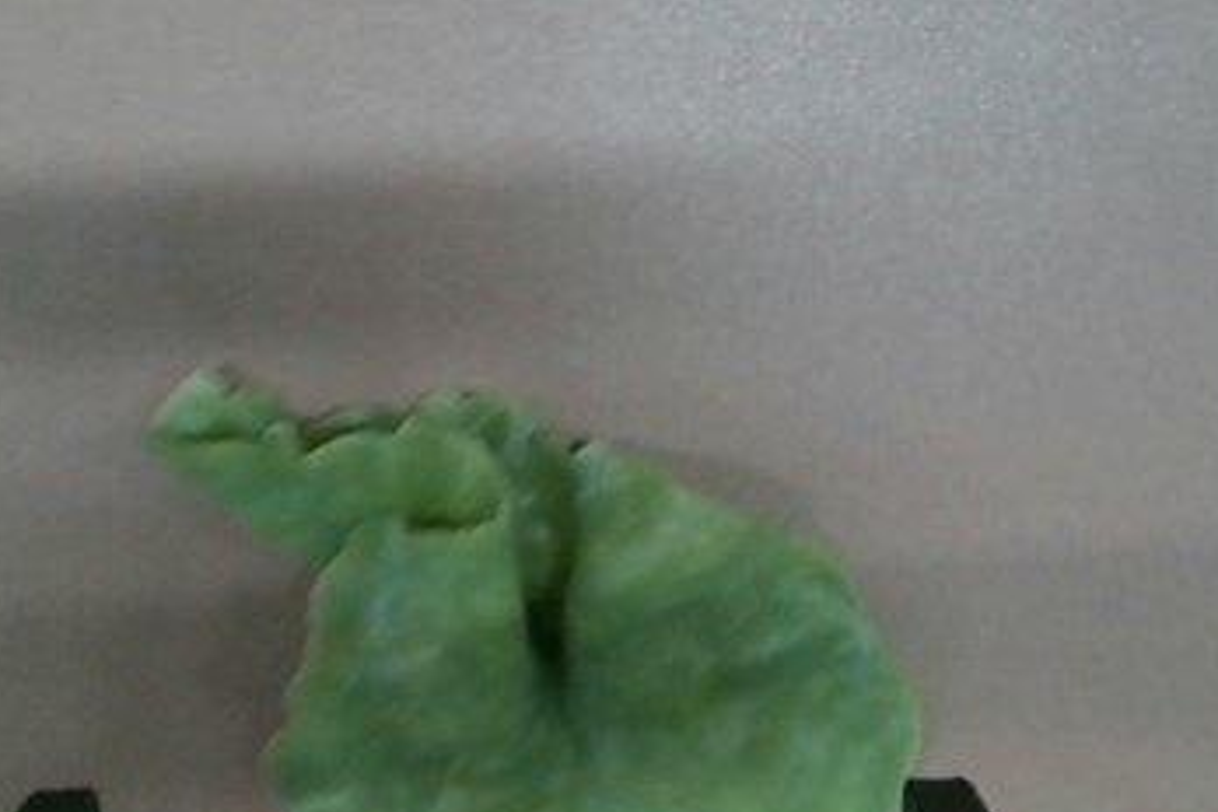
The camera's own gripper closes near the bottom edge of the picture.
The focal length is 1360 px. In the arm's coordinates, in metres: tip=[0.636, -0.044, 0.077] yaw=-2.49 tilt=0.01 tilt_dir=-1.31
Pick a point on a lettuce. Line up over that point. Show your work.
Lettuce: pixel (593, 743)
Going straight down, the gripper lands at: (527, 616)
Gap right in the picture ≈ 0.011 m
Gap up in the picture ≈ -0.023 m
Picture right, in the arm's axes = (cos(yaw), sin(yaw)) = (cos(-2.49), sin(-2.49)) = (-0.795, -0.606)
Picture up, in the arm's axes = (-sin(yaw), cos(yaw)) = (0.606, -0.795)
Move = gap right · picture right + gap up · picture up = 0.011 · (-0.795, -0.606) + (-0.023) · (0.606, -0.795) = (-0.023, 0.012) m
Goal = tip + move = (0.636, -0.044) + (-0.023, 0.012) = (0.613, -0.032) m
Length of the move = √((-0.023)² + 0.012²) = 0.026 m
Lined up to begin with (within 0.02 m)? 0.026 ≥ 0.02, so no
